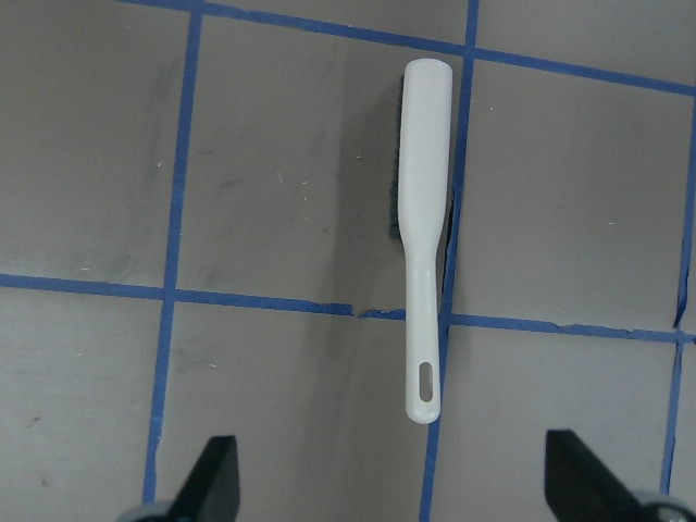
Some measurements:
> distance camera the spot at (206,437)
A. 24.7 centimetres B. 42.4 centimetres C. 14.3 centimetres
B
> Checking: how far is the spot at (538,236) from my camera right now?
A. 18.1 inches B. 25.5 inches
A
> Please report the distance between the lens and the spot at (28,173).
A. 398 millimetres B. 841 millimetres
A
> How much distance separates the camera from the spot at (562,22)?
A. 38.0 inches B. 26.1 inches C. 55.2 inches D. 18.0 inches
D
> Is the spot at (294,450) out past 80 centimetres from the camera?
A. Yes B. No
B
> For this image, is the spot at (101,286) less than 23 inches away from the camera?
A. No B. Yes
B
